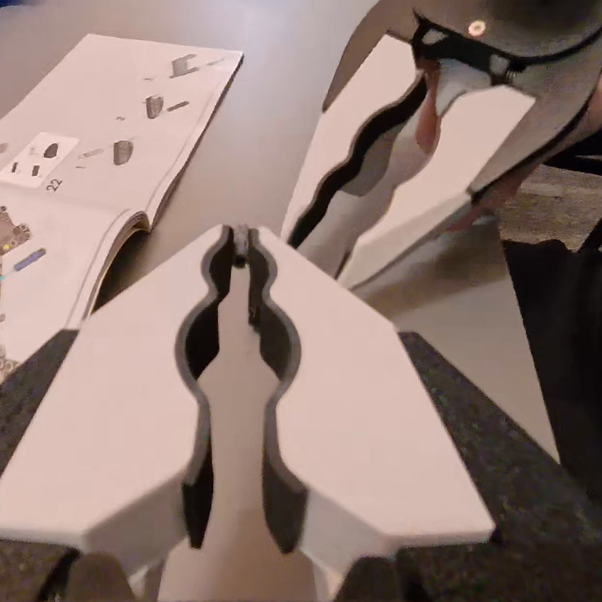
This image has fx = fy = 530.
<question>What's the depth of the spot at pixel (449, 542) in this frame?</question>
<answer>around 67 mm</answer>
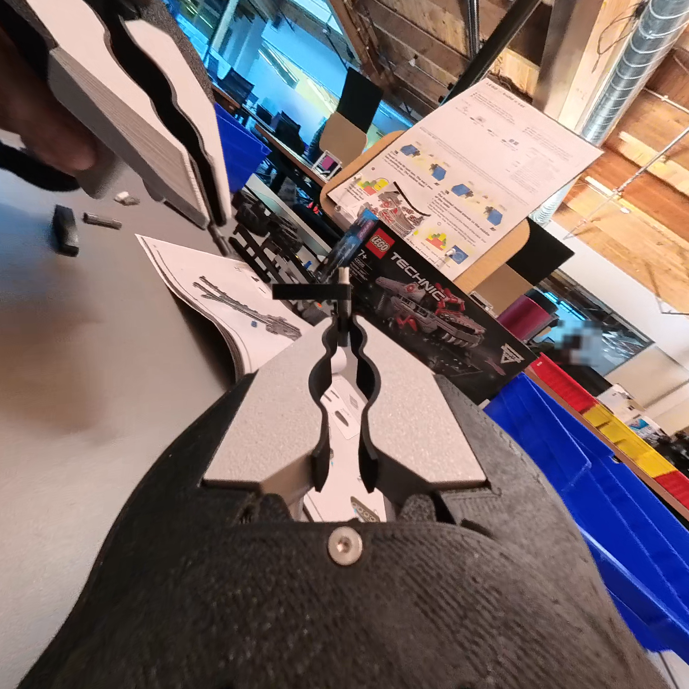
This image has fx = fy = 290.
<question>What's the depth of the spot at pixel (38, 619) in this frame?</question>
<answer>around 86 mm</answer>
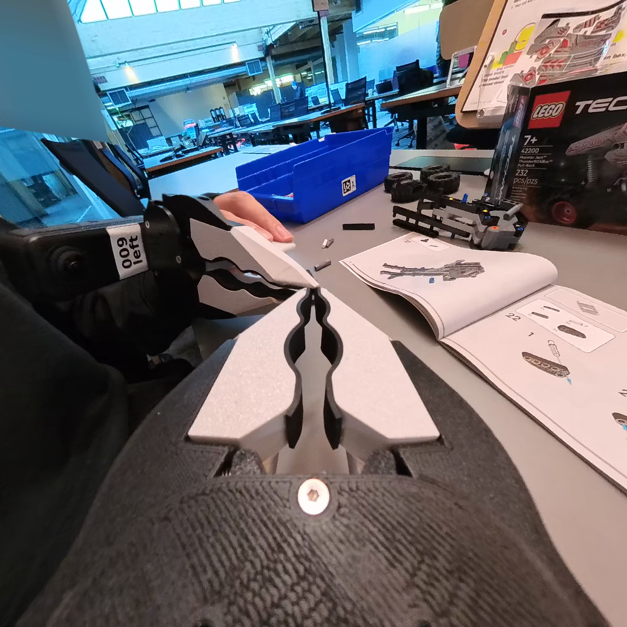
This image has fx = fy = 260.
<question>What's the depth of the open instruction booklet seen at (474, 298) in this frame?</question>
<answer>around 221 mm</answer>
